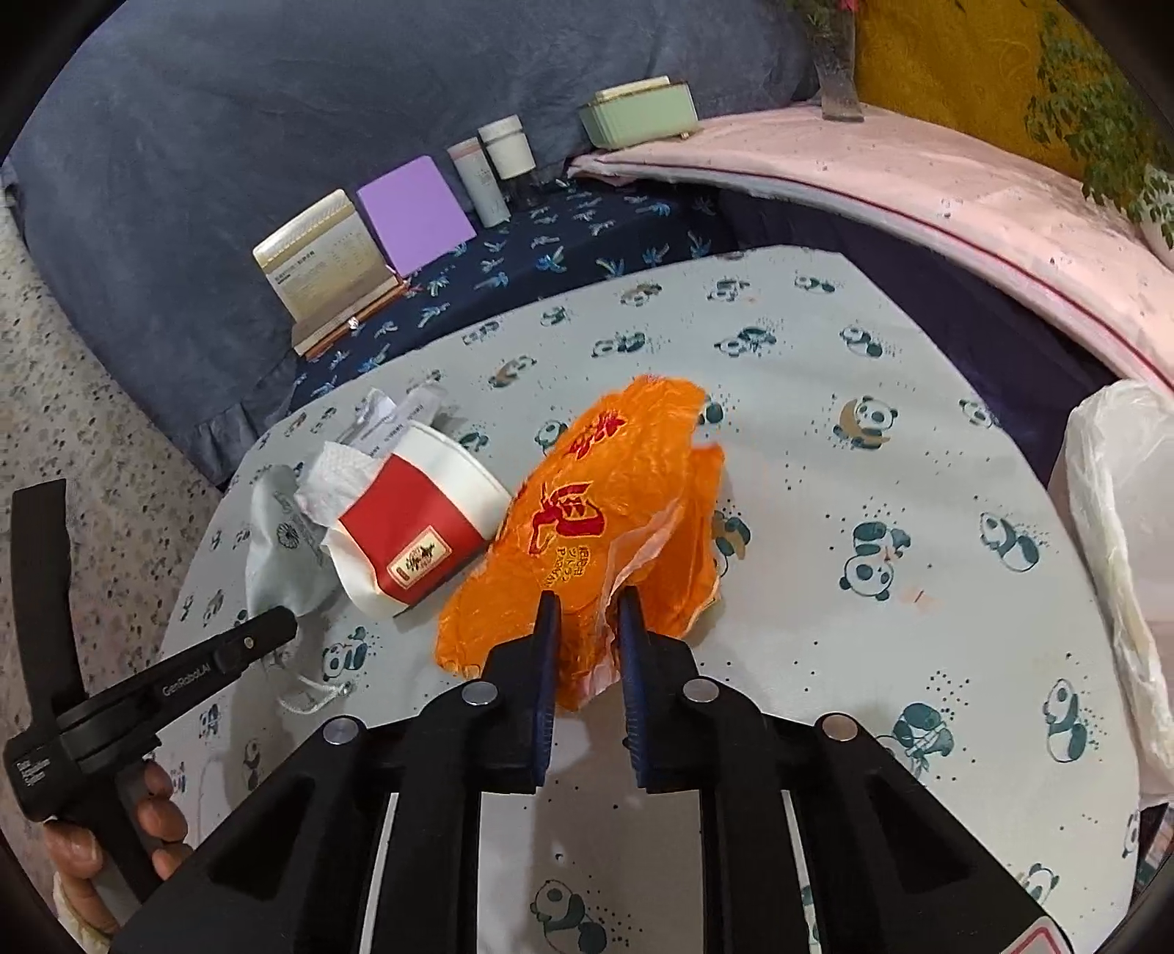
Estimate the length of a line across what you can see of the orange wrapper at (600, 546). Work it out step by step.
Real size ~ 7.2 cm
Endpoints: (517, 493), (702, 611)
Apparent size = sqrt((702 - 517)**2 + (611 - 493)**2) = 219 px
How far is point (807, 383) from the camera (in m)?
0.215
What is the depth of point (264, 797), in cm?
4.5
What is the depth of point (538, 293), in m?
0.550
